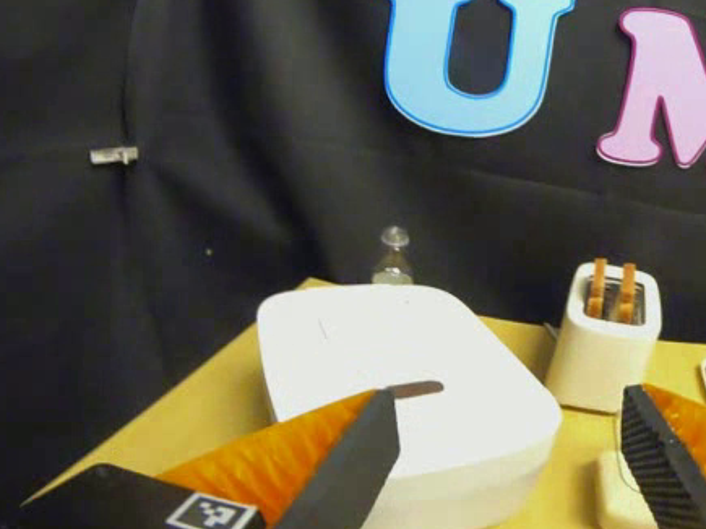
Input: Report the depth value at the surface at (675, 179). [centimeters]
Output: I'd say 70.7 centimeters.
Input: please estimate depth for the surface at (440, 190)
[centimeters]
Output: I'd estimate 87.5 centimeters.
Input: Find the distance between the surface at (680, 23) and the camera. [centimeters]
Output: 60.7 centimeters from the camera.
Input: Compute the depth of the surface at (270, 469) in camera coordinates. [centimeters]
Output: That's 11.5 centimeters.
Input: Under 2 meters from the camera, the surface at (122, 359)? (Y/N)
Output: Y
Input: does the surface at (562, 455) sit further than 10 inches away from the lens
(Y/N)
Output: Y
